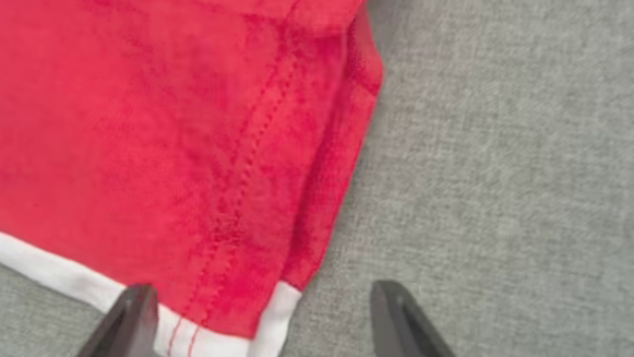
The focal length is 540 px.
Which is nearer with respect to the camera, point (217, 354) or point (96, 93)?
point (217, 354)

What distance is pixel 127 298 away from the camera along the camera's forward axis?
94 millimetres

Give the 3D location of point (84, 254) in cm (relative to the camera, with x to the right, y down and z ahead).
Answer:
(-5.6, 1.8, 12.5)

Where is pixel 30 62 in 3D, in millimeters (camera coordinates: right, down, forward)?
(-79, -33, 147)

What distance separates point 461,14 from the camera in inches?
5.72

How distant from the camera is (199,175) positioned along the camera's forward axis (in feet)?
0.406

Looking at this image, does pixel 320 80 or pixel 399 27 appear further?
pixel 399 27

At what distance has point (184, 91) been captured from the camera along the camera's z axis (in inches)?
5.19

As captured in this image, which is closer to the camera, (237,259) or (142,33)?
(237,259)

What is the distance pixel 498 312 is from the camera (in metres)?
0.111

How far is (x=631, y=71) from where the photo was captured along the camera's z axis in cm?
13.1

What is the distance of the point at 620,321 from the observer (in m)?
0.107

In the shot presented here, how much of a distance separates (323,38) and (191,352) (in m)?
0.073

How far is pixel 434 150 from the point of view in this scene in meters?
0.128

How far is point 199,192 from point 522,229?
0.227 ft

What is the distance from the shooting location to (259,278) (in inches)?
4.43

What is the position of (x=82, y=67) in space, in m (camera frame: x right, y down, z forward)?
(-0.063, -0.030, 0.144)

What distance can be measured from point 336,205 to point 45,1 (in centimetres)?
10.8

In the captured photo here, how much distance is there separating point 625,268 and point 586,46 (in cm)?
5.3

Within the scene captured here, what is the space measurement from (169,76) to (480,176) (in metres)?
0.077
